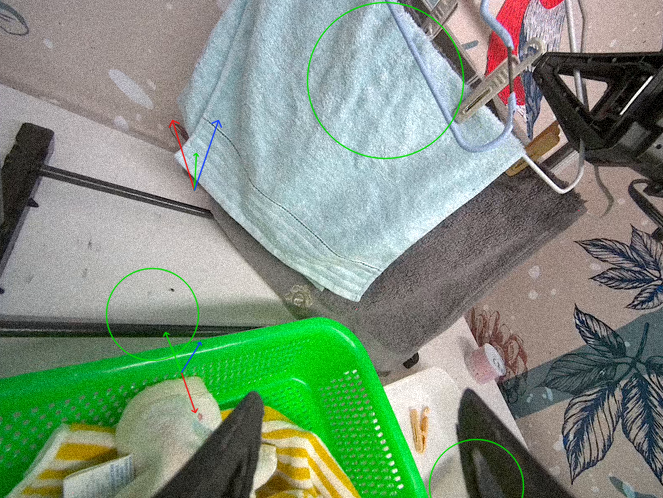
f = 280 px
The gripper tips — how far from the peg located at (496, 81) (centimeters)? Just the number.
24.8
